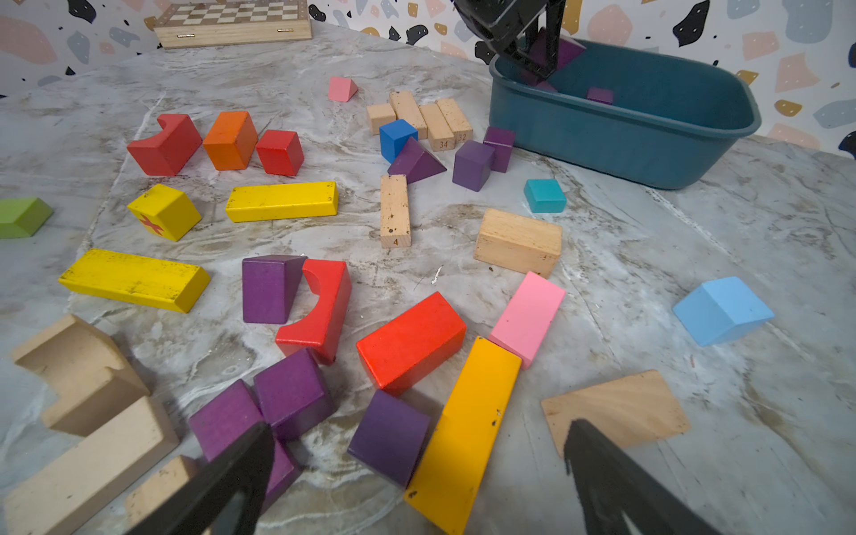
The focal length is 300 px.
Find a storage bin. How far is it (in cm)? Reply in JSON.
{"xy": [682, 110], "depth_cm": 35.7}
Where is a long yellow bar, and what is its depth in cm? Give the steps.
Position in the image: (441, 493)
Endpoints: (438, 423), (492, 448)
Apparent size = √((492 - 438)² + (448 - 423)²) = 60 px
Actual size ≈ 2.9 cm
Depth = focal length · actual size / apparent size = 300 · 2.9 / 60 = 14.5 cm
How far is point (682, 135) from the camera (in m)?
0.257
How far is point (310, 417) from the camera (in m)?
0.159
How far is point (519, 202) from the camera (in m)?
0.287
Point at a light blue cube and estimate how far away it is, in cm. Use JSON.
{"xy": [720, 313], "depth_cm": 18.7}
